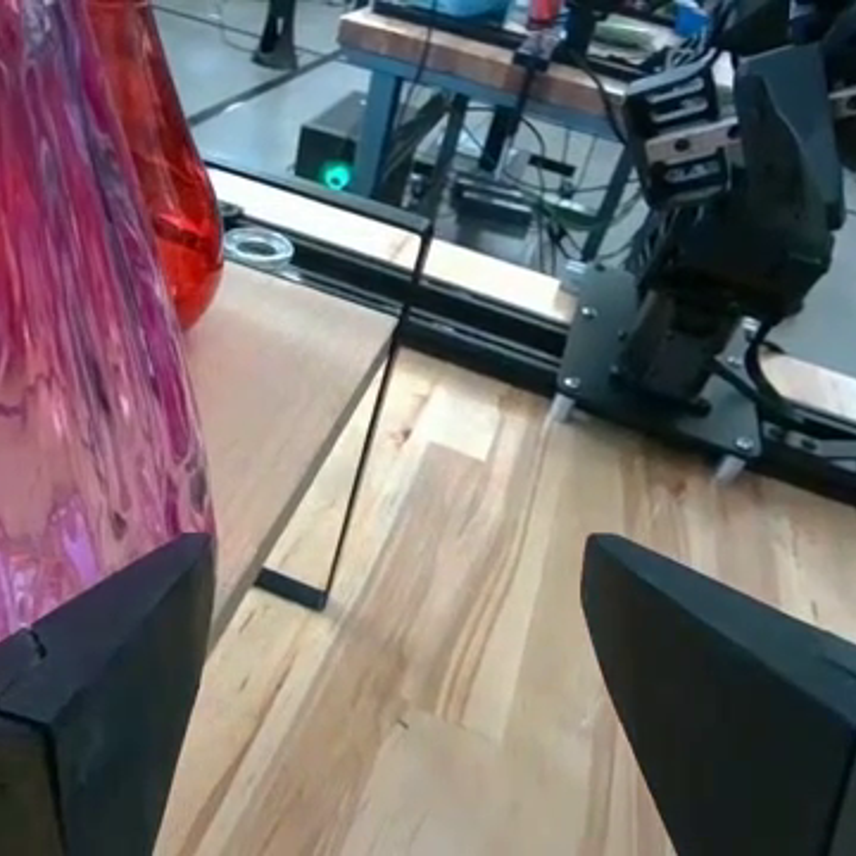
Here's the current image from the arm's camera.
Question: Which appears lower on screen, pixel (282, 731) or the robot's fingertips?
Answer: pixel (282, 731)

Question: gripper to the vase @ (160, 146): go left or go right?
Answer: left

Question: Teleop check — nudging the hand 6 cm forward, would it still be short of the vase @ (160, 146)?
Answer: yes

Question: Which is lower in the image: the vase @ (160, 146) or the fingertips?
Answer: the fingertips

